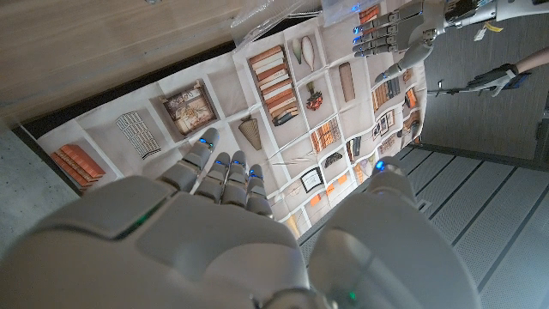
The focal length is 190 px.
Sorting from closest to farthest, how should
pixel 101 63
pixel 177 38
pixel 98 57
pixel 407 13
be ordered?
1. pixel 98 57
2. pixel 101 63
3. pixel 177 38
4. pixel 407 13

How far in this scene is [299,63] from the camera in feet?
2.54

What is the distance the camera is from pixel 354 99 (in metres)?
0.94

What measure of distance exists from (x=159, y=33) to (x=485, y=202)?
2252 millimetres

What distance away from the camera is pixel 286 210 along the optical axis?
0.91 m

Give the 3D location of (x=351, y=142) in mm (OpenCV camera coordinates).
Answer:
(424, -83, 1003)

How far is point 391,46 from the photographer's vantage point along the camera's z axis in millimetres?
489

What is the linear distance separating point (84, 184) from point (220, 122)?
415 millimetres

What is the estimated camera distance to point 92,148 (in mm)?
544

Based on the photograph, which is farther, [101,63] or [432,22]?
[432,22]

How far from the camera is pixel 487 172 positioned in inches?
66.38

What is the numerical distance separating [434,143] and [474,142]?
1.067 ft

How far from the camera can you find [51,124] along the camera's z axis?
0.51 m

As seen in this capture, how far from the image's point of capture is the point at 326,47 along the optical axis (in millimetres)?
812

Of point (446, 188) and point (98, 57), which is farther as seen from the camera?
point (446, 188)

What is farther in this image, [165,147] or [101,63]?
[165,147]

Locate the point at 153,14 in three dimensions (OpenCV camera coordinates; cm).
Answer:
(-15.3, -17.4, 24.7)

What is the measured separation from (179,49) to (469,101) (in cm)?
234.9

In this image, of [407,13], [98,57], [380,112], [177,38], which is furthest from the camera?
[380,112]

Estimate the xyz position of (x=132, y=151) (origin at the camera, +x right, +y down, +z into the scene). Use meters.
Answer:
(-0.439, -0.022, 0.604)

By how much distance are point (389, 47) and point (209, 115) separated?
0.57 m

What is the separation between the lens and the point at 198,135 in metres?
0.67

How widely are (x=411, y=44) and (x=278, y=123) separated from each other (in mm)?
467
